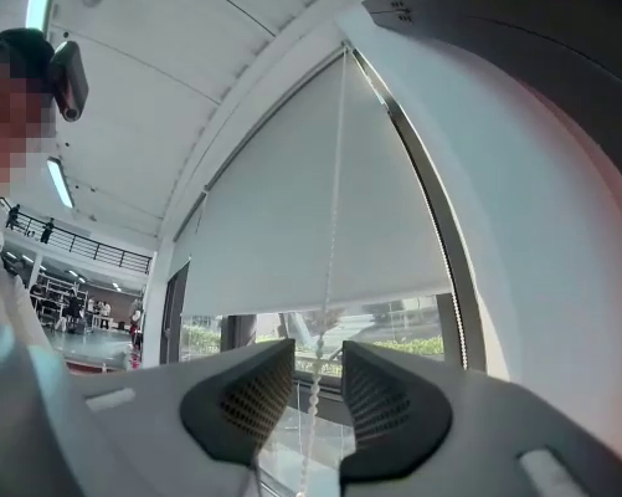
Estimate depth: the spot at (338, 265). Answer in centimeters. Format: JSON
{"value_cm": 42.5}

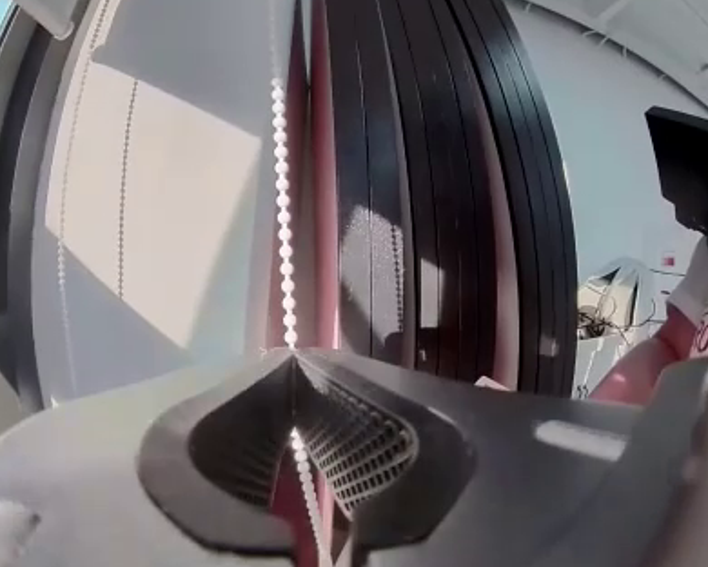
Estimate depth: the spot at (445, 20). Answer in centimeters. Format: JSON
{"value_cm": 32.6}

